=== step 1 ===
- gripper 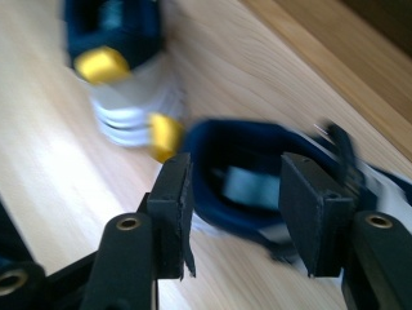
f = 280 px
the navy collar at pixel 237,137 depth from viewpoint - 7.0 inches
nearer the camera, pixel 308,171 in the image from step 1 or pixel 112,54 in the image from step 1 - Pixel 308,171 in the image from step 1
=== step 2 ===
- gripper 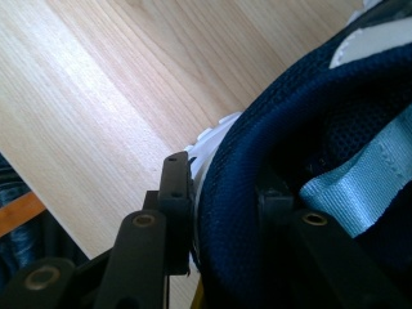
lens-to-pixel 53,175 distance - 6.4 inches
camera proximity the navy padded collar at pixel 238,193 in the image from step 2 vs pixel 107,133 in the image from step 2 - The navy padded collar at pixel 238,193 in the image from step 2
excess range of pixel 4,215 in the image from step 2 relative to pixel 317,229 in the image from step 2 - 5.3 inches
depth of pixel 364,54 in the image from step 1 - 10.6 inches
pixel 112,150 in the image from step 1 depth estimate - 10.3 inches
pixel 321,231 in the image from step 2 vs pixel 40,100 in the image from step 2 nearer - Pixel 321,231 in the image from step 2
